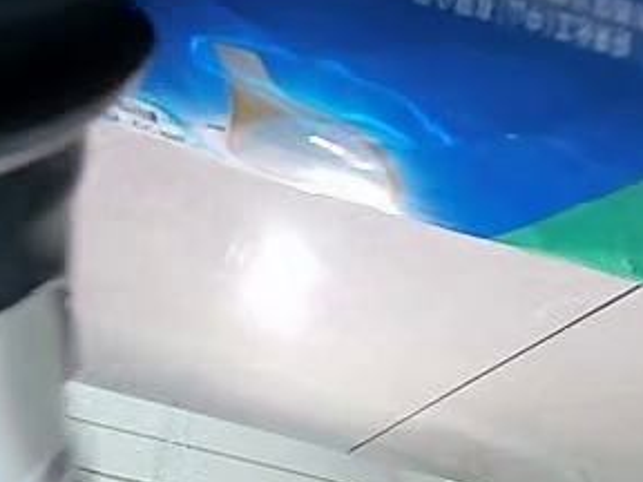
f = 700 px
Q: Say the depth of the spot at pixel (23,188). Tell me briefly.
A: Its depth is about 2.9 inches.
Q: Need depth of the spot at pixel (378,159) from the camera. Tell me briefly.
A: About 4.3 inches.
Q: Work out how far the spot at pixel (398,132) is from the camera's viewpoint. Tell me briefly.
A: Its depth is about 4.0 inches.
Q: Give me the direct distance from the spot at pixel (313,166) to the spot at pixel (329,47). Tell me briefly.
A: Approximately 1.1 inches.
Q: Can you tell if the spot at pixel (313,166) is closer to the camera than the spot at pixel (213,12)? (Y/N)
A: N
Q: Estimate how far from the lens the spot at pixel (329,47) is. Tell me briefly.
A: Somewhere near 3.9 inches.
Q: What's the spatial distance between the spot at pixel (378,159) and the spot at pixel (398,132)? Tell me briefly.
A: Roughly 0.4 inches in a straight line.
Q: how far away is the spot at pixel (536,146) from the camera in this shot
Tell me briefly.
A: Roughly 4.0 inches.
